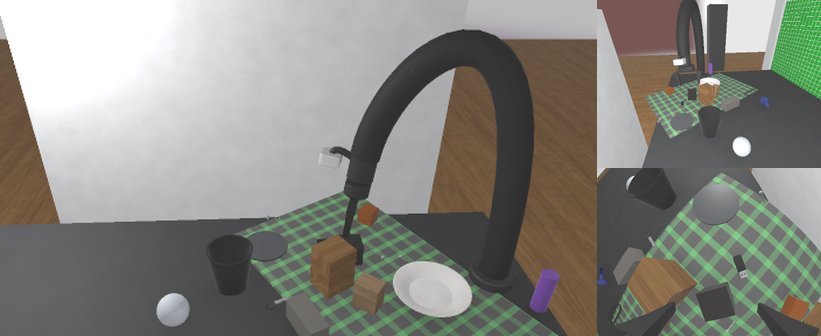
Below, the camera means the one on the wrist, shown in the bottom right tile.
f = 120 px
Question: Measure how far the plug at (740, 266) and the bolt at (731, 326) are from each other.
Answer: ~11.6 cm

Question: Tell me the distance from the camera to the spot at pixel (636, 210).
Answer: ~27.5 cm

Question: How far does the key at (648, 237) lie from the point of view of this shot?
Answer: ~24.5 cm

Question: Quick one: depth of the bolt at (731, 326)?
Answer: ~18.4 cm

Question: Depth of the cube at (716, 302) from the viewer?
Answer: ~15.5 cm

